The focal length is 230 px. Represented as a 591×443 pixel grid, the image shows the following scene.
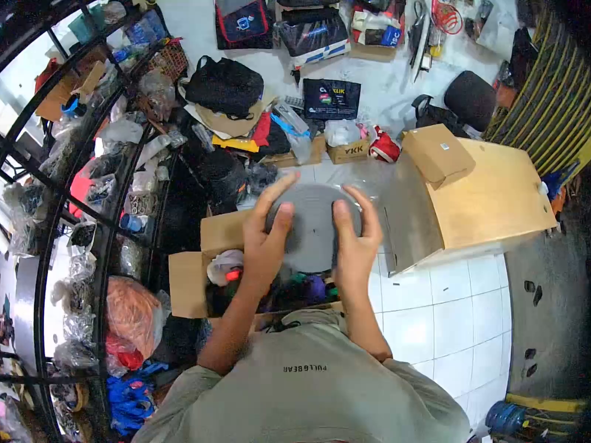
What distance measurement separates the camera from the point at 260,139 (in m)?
1.470

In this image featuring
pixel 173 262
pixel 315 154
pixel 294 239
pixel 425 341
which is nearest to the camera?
pixel 294 239

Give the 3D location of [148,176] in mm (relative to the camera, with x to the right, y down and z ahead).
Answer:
(-767, -246, 1000)

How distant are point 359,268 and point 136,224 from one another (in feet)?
3.269

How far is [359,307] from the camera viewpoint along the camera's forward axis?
1.017 ft

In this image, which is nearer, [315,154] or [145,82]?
[145,82]

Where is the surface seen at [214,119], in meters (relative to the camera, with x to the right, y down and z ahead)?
(-0.518, -0.675, 1.312)

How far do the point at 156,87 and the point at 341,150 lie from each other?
1.375m

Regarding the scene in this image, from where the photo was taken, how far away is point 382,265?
1.529 meters

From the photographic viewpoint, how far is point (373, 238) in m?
0.295

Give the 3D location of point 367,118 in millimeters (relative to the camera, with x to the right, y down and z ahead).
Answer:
(641, -909, 1794)

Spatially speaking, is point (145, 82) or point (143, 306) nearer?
point (143, 306)

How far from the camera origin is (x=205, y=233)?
0.877 m

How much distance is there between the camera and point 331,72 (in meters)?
1.394

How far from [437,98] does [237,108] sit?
1565 millimetres

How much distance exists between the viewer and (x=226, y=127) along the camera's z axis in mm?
1355

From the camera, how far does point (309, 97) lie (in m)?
1.518

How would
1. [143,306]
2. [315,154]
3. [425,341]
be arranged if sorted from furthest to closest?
1. [315,154]
2. [425,341]
3. [143,306]

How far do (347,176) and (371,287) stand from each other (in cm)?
87.8

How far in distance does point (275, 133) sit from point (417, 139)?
3.263ft

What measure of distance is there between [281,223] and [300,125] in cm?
148.9

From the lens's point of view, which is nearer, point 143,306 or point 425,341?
point 143,306

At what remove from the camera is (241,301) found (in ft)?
0.964
